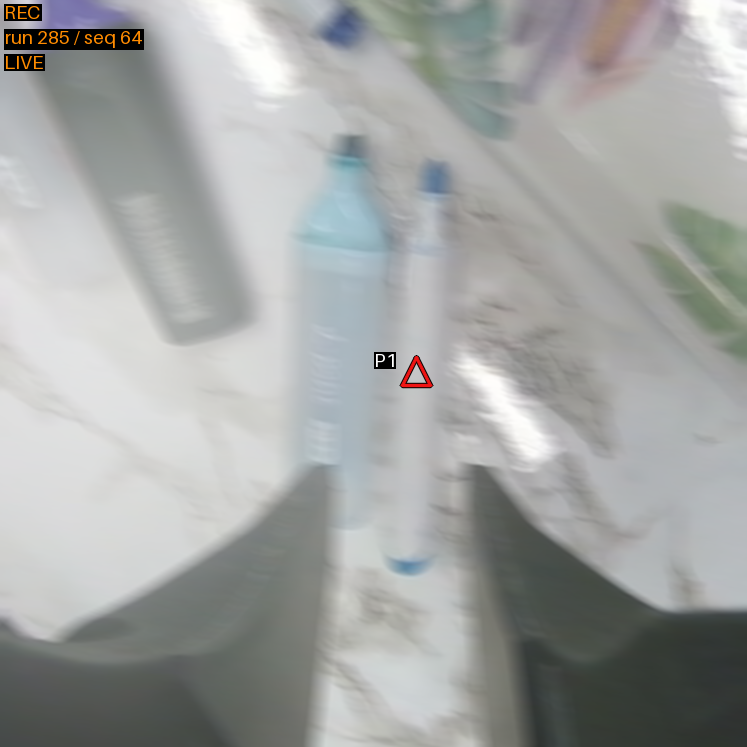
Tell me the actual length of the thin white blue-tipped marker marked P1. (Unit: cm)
11
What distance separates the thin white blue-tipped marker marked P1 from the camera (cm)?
20
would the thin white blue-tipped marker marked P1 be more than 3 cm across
No.
